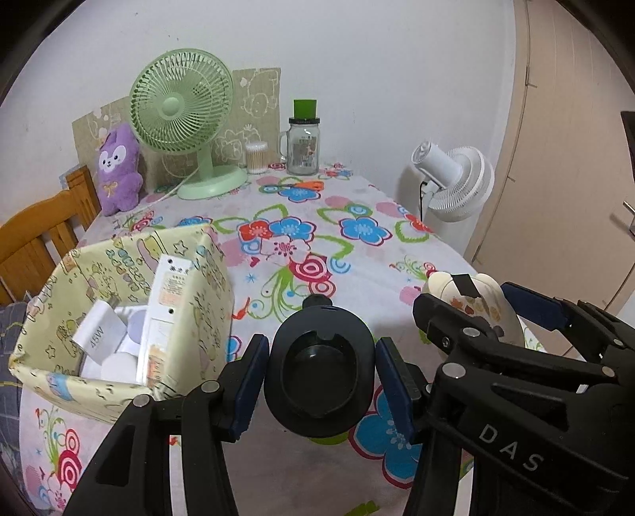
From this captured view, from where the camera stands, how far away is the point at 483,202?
593mm

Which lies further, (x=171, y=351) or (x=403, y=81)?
(x=403, y=81)

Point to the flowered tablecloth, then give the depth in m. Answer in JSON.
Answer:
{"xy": [357, 246], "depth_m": 0.340}

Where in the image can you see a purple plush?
(119,166)

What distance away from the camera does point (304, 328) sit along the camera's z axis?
0.120m

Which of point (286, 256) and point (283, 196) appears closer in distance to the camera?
point (286, 256)

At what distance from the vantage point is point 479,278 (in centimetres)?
13.9

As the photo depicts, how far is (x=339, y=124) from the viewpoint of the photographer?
2.033 feet

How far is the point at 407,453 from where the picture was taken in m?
0.147

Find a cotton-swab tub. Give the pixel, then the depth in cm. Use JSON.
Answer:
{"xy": [256, 156], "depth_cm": 53.4}

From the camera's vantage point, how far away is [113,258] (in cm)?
18.1

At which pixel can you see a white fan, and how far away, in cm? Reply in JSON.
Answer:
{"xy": [457, 182], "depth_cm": 64.5}

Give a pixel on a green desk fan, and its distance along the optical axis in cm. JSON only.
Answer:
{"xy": [181, 107], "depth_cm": 28.8}

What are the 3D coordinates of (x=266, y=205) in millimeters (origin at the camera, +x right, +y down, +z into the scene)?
(-98, -131, 426)

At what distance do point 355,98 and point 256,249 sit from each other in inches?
22.76

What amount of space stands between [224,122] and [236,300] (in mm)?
334

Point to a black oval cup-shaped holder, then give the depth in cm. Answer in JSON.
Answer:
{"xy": [320, 369], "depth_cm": 11.1}

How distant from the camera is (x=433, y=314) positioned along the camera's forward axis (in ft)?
0.355

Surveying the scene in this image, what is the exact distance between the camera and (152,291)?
6.65 inches

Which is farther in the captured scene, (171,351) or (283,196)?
(283,196)

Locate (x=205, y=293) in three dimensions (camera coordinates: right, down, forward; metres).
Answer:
(-0.080, 0.011, 0.159)

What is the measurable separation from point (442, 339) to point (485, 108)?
1171 millimetres

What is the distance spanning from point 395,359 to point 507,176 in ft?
4.170
